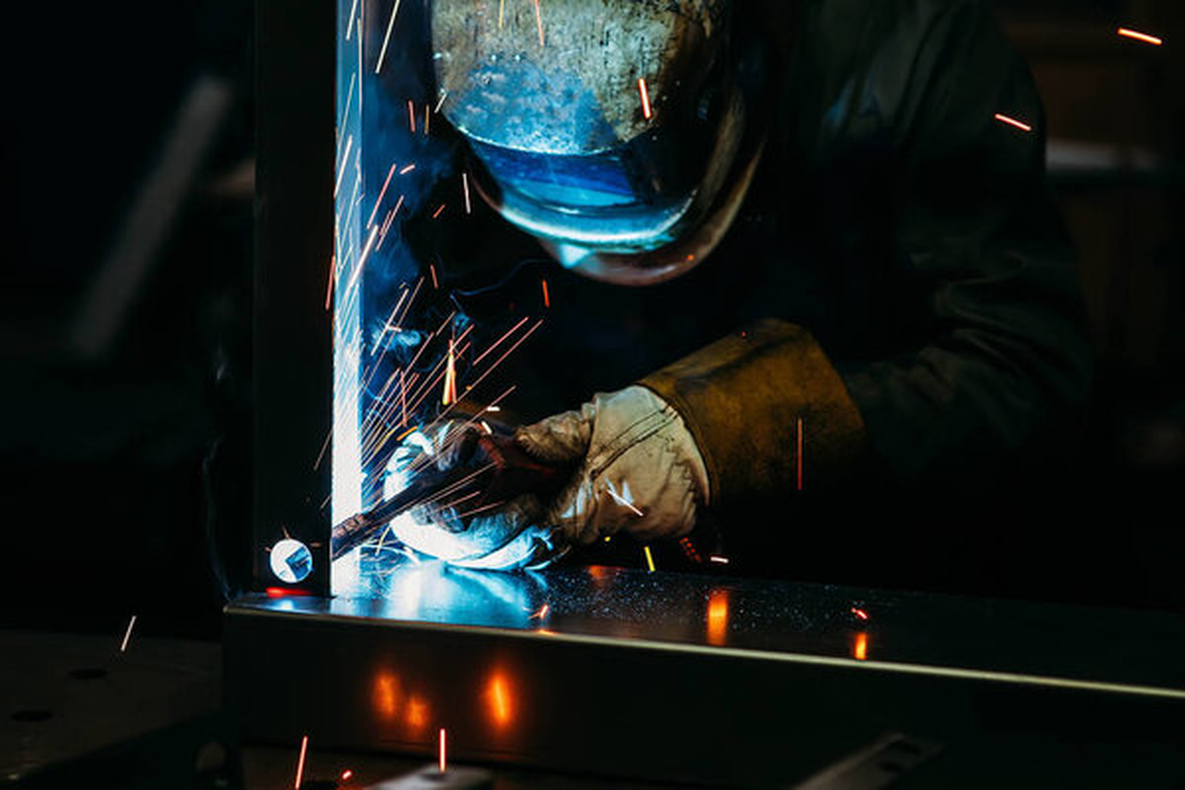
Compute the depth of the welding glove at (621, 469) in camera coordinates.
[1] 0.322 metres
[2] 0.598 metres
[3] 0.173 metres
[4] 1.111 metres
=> [4] 1.111 metres
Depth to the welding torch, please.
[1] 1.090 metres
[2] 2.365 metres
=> [1] 1.090 metres
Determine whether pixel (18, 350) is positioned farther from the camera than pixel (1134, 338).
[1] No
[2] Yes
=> [2] Yes
